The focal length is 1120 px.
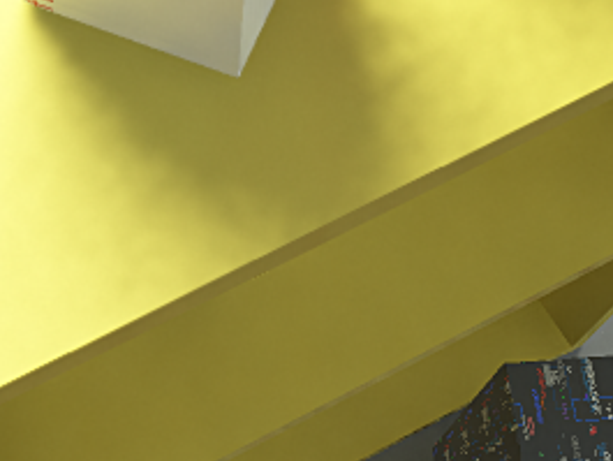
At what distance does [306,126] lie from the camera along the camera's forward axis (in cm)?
35.8

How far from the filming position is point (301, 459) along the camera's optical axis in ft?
2.67

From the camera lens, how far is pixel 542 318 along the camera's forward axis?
34.54 inches

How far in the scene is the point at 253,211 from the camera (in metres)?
0.34

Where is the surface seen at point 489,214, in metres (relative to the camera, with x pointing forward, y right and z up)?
(0.631, 0.098, 0.008)

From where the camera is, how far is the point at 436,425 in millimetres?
849

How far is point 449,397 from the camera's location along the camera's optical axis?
844mm

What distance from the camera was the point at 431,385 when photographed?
84.6 centimetres

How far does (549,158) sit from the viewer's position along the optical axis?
2.127 ft

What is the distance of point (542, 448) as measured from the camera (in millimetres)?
638
